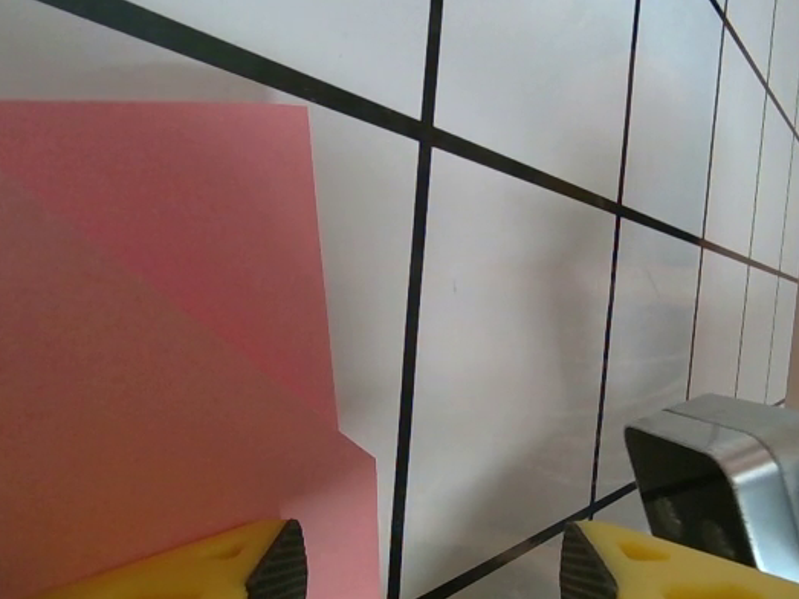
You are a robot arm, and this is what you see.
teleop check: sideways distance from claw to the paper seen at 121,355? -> 4.0 cm left
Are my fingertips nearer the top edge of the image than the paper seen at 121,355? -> no
